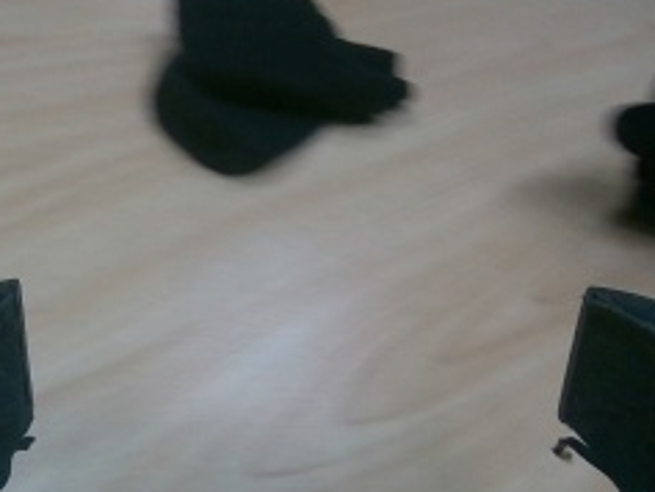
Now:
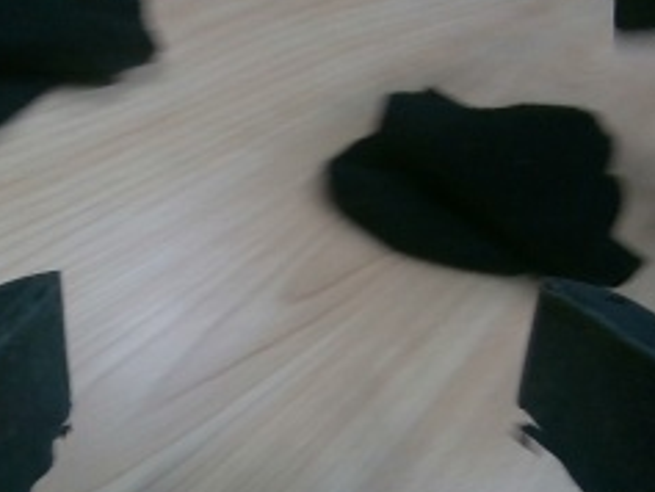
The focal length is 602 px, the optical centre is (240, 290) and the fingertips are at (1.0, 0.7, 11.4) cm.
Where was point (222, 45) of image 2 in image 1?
[458, 98]
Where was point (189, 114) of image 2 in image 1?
[438, 151]
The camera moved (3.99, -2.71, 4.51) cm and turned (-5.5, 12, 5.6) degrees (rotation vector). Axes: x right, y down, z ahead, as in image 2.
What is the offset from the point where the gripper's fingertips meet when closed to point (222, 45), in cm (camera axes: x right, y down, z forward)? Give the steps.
Same point in image 1: (458, 98)
Lens distortion: small
With the camera's turn undone = (458, 98) rotated by (5.5, -12, -5.6) degrees = (307, 29)
Disparity in x = 307 - 222 = 85 px
Pixels from centre = 307 - 240 = 67 px
Depth = (focal length · move right - pixels from centre · move ahead) / disparity = (602 · 3.99 - 67 · 4.51) / 85 = (2401.98 - 302.17) / 85 = 2099.81 / 85 = 24.7 cm
Right of the camera = (x - centre x) · depth / focal length = (222 - 240) · 24.7 / 602 = -0.7 cm
Down from the camera = (y - centre y) · depth / focal length = (45 - 290) · 24.7 / 602 = -10.1 cm
From the fingertips = (right, down, depth) - fingertips = (-0.7, -10.1, 24.7) - (1.0, 0.7, 11.4) = (-1.7, -10.8, 13.3) cm
Between the fingers? no
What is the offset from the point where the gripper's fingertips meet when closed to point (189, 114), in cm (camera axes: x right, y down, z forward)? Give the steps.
Same point in image 1: (438, 151)
Lens distortion: small
With the camera's turn undone = (438, 151) rotated by (5.5, -12, -5.6) degrees = (292, 83)
Disparity in x = 292 - 189 = 103 px
Pixels from centre = 292 - 240 = 52 px
Depth = (focal length · move right - pixels from centre · move ahead) / disparity = (602 · 3.99 - 52 · 4.51) / 103 = (2401.98 - 234.52) / 103 = 2167.46 / 103 = 21.0 cm
Right of the camera = (x - centre x) · depth / focal length = (189 - 240) · 21.0 / 602 = -1.8 cm
Down from the camera = (y - centre y) · depth / focal length = (114 - 290) · 21.0 / 602 = -6.1 cm
From the fingertips = (right, down, depth) - fingertips = (-1.8, -6.1, 21.0) - (1.0, 0.7, 11.4) = (-2.8, -6.8, 9.6) cm
Between the fingers? no
